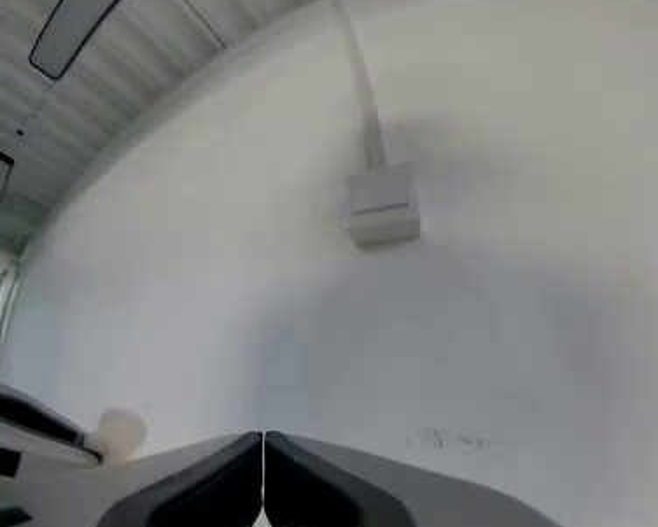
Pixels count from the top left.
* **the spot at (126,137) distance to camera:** 118.4cm
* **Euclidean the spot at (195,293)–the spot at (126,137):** 140.2cm
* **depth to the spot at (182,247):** 49.6cm
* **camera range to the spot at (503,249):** 28.8cm
